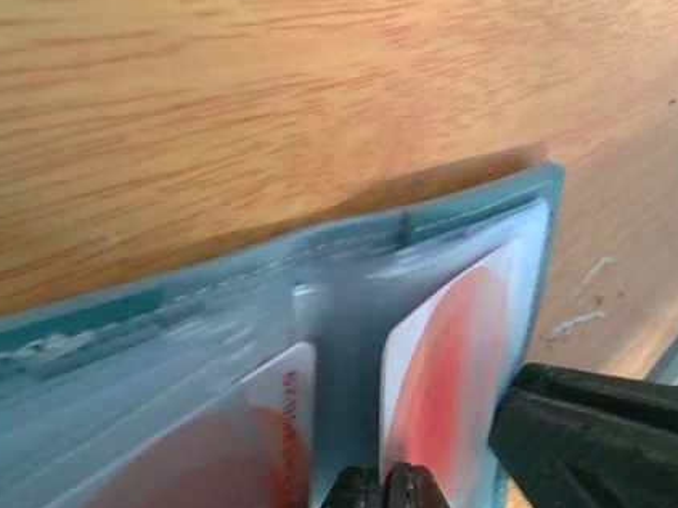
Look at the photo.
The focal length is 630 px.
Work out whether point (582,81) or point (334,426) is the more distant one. Farther: point (582,81)
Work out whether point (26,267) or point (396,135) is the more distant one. Farther: point (396,135)
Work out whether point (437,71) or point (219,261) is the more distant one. Farther: point (437,71)
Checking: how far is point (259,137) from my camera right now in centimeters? Roughly 8.1 cm.
